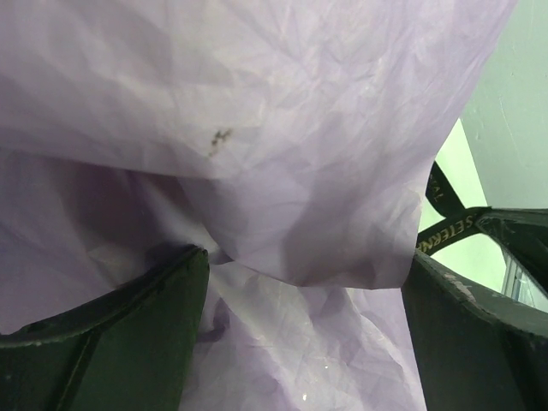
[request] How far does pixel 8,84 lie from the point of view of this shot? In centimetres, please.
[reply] 7.2
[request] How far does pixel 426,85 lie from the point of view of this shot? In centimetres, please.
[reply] 8.6
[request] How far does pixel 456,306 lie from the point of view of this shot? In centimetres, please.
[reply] 8.7
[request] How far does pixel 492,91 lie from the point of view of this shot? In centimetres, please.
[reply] 51.2
